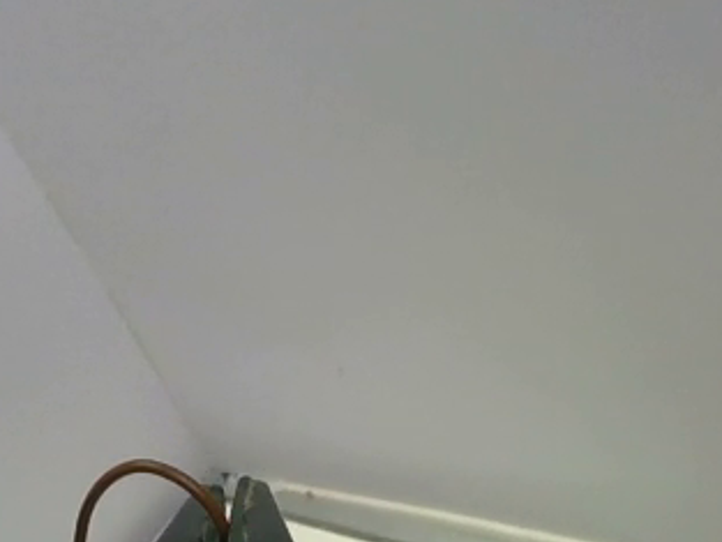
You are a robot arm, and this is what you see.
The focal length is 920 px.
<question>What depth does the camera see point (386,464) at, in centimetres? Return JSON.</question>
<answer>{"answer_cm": 67.6}</answer>
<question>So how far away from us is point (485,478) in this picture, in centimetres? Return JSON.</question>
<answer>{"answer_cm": 61.9}</answer>
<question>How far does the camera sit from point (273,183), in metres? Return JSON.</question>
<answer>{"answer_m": 0.560}</answer>
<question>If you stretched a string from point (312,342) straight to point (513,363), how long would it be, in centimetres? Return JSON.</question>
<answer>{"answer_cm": 15.6}</answer>
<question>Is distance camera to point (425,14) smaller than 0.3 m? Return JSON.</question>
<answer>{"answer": false}</answer>
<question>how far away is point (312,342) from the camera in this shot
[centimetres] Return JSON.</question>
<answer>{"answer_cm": 63.7}</answer>
